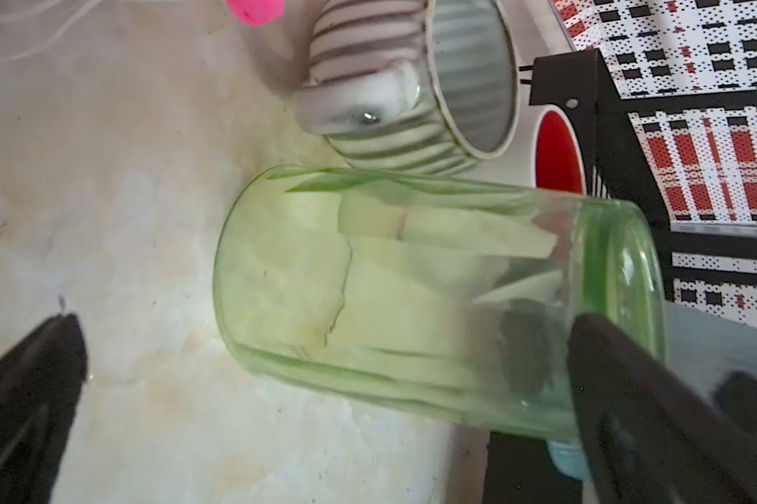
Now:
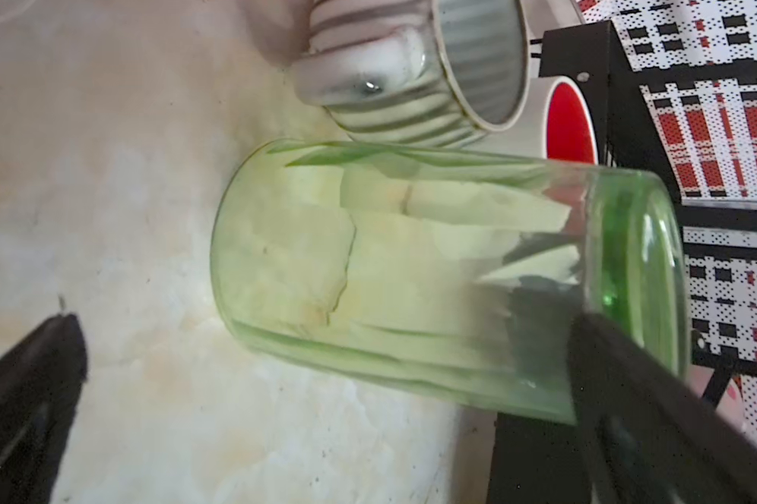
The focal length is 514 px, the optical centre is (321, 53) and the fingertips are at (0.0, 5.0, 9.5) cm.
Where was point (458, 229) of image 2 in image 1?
[451, 254]
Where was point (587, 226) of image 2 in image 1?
[571, 254]
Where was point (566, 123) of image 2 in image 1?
[554, 150]
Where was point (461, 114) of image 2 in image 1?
[454, 143]
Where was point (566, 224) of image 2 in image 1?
[553, 250]
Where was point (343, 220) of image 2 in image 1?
[340, 245]
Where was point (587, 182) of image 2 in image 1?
[572, 211]
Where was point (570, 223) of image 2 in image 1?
[557, 250]
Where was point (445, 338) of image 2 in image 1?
[439, 358]
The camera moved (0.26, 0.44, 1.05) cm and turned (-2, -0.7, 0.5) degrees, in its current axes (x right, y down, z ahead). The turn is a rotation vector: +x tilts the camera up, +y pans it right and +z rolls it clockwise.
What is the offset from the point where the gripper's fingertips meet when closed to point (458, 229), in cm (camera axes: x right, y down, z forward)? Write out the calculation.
Match in image 1: (451, 254)
Lens distortion: small
Without the rotation = (451, 254) rotated by (2, 0.7, -0.5) degrees = (458, 233)
Parallax in y = 233 - 229 = 4 px, too small to triangulate
Depth by eye: about 14.0 cm
Right of the camera: about 3.7 cm
Down from the camera: about 4.5 cm
From the fingertips = (right, down, depth) - fingertips = (3.7, 4.5, 14.0) - (0.0, 5.0, 9.5) = (3.7, -0.5, 4.5) cm
If I closed now, would that point be between the fingertips? no
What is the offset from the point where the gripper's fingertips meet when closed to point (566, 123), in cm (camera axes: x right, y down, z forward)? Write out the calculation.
Match in image 1: (554, 150)
Lens distortion: small
Without the rotation = (554, 150) rotated by (2, 0.7, -0.5) degrees = (561, 130)
Parallax in y = 130 - 123 = 7 px, too small to triangulate
Depth by eye: about 29.6 cm
Right of the camera: about 14.1 cm
Down from the camera: about 3.8 cm
From the fingertips = (right, down, depth) - fingertips = (14.1, 3.8, 29.6) - (0.0, 5.0, 9.5) = (14.1, -1.2, 20.1) cm
If I closed now, would that point be between the fingertips? no
